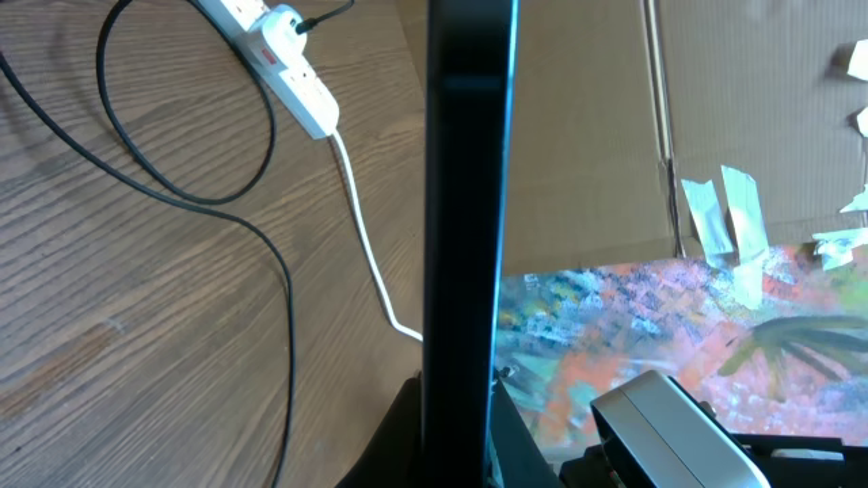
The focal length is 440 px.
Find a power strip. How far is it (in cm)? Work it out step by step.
Pixel: (258, 26)
Edges: (258, 74), (305, 33)
Size in pixels = √((305 - 258)² + (74 - 33)²) = 62 px
Actual size ≈ 6.8 cm
Distance from the camera = focal length × actual size / size in pixels = 440 × 6.8 / 62 = 48.3 cm
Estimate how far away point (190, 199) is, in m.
0.388
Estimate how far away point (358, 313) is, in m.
0.599
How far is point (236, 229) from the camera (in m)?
0.432
